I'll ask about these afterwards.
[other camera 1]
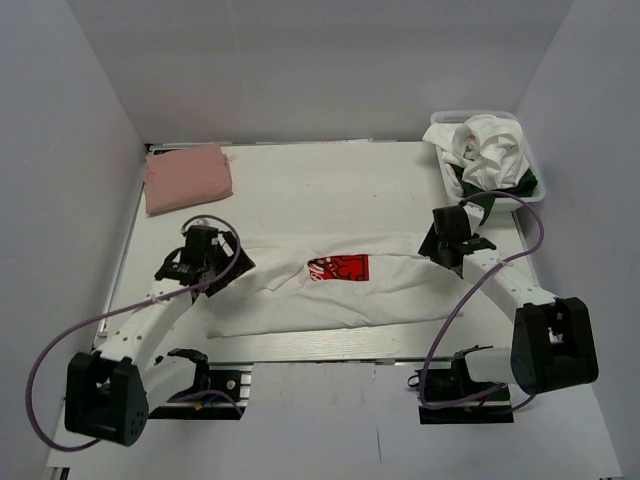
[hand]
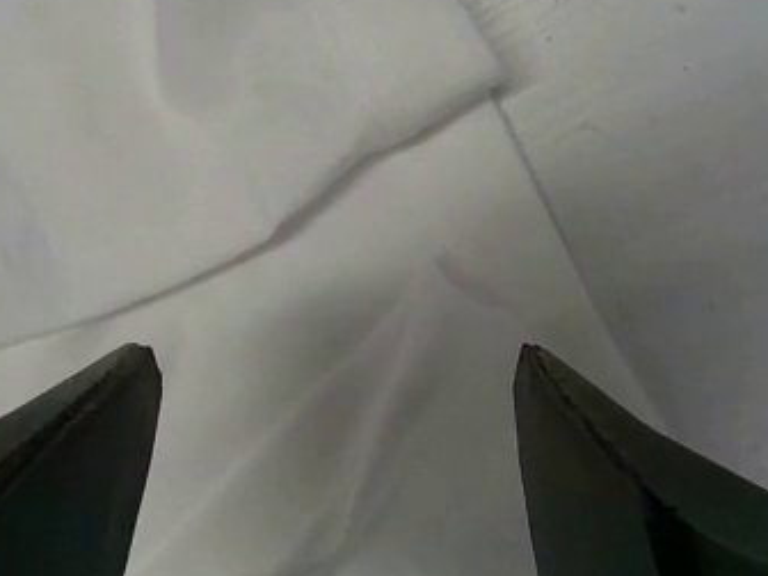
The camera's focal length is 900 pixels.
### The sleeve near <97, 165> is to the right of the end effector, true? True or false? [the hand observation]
false

